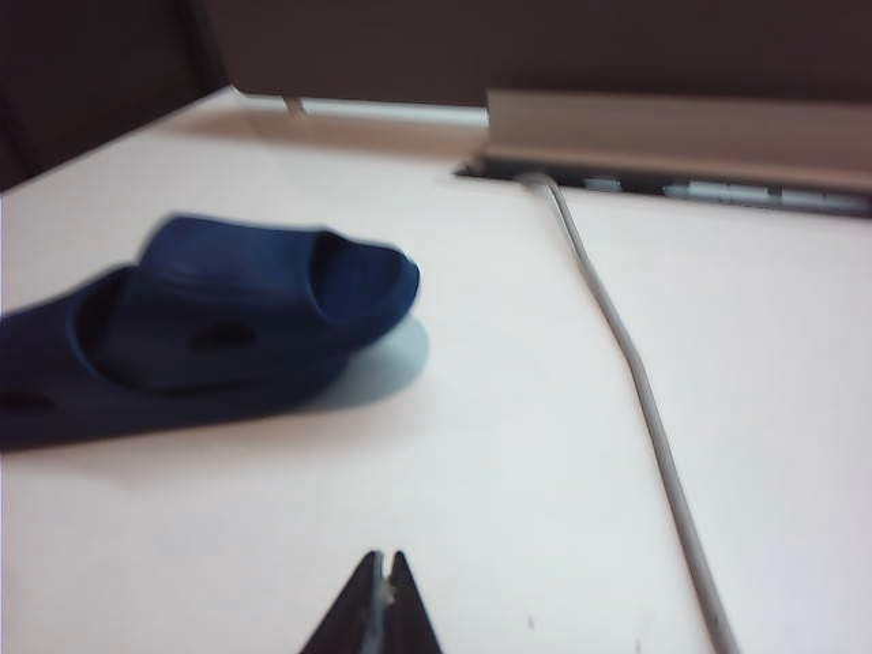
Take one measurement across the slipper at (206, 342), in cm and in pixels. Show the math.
True span ≈ 12.1 cm
Endpoints: (190, 216), (217, 420)
Span in pixels = √((217 - 190)² + (420 - 216)²) = 206 px
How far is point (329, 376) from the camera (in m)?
0.372
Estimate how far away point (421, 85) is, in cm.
72.5
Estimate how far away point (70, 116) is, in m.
2.862
